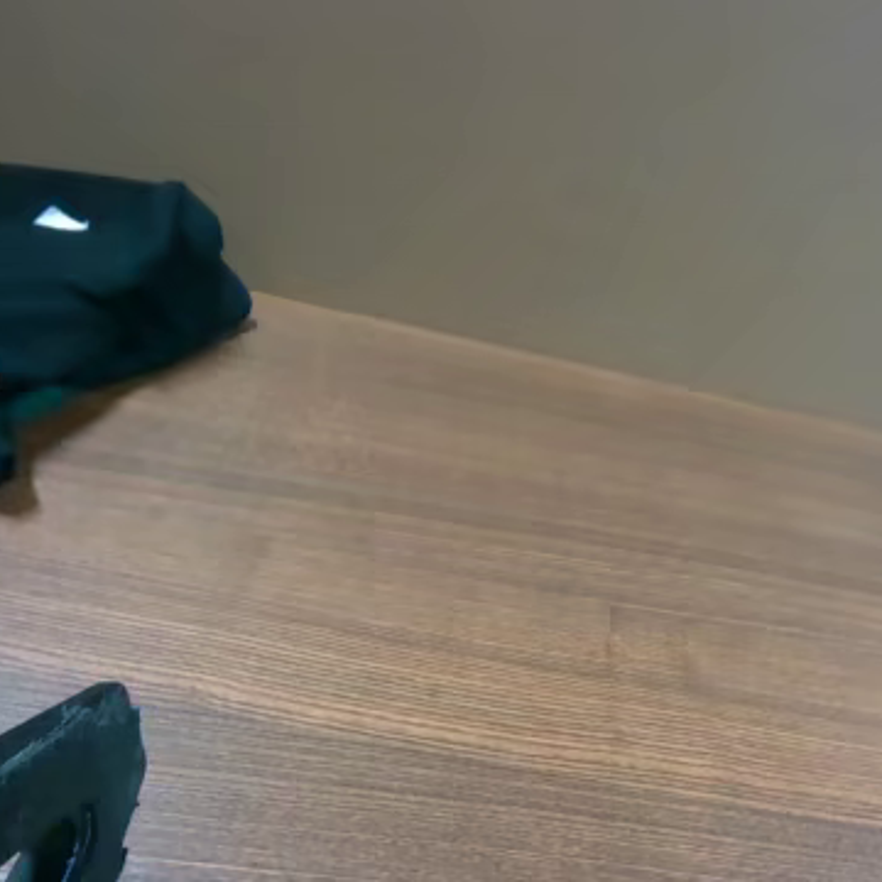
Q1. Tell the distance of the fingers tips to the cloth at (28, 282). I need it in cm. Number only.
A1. 44.2

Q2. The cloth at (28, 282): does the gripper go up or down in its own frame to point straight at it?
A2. down

